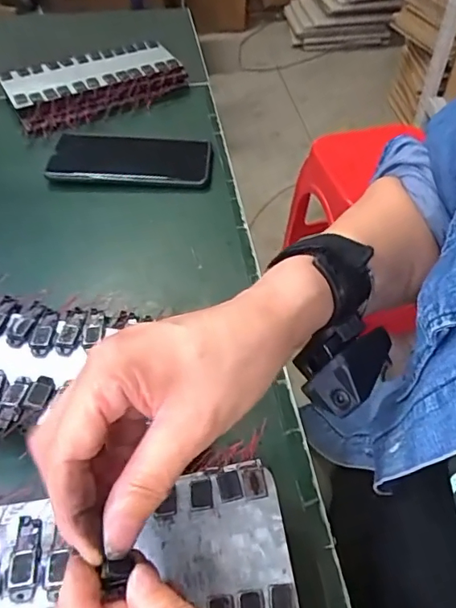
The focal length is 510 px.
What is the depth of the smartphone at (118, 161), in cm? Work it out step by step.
Edge pixels: (50, 157), (211, 165)
Actual size across the line of sight: about 17.1 cm
Size in pixels = sqrt((211 - 50)^2 + (165 - 157)^2) = 161 px
Distance from the camera = focal length * actual size / size in pixels = 510 * 17.1 / 161 = 54.2 cm
